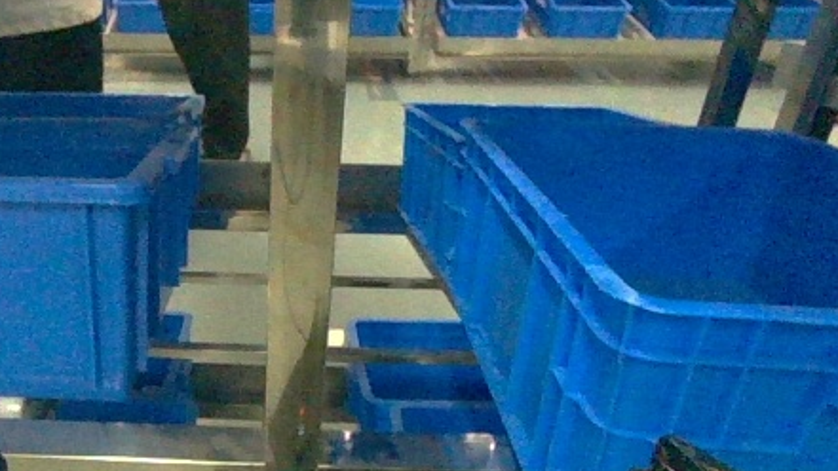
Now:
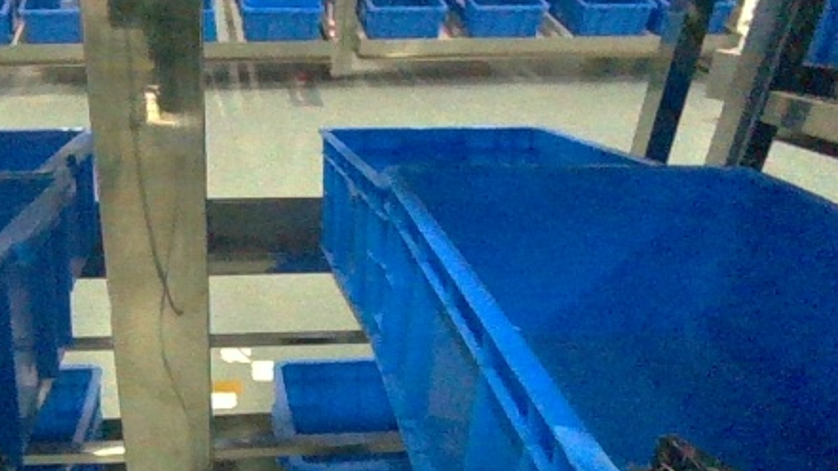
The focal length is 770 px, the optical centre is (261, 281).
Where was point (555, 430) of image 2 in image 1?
[586, 267]
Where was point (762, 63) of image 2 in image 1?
[828, 48]
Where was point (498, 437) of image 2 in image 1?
[546, 297]
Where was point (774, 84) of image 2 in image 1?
[837, 69]
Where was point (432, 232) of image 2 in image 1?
[502, 161]
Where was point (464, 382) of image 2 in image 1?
[522, 268]
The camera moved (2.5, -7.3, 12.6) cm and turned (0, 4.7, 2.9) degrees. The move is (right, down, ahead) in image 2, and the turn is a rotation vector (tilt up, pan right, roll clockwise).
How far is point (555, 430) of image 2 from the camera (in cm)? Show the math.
Same point in image 1: (586, 267)
Lens distortion: small
With the camera's turn undone = (586, 267) rotated by (0, -4.7, -2.9) degrees = (513, 253)
Parallax in y = 253 - 430 = -177 px
Pixels from centre = 253 - 281 = -28 px
Depth = (focal length * move down - pixels from centre * move ahead) / parallax = (770 * (-7.3) - (-28) * 12.6) / (-177) = (-5621 - (-352.8)) / (-177) = -5268.2 / (-177) = 29.8 cm
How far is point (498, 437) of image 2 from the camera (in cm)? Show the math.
Same point in image 1: (546, 297)
Lens distortion: small
With the camera's turn undone = (546, 297) rotated by (0, -4.7, -2.9) degrees = (477, 284)
Parallax in y = 284 - 437 = -153 px
Pixels from centre = 284 - 281 = 3 px
Depth = (focal length * move down - pixels from centre * move ahead) / parallax = (770 * (-7.3) - 3 * 12.6) / (-153) = (-5621 - 37.8) / (-153) = -5658.8 / (-153) = 37.0 cm
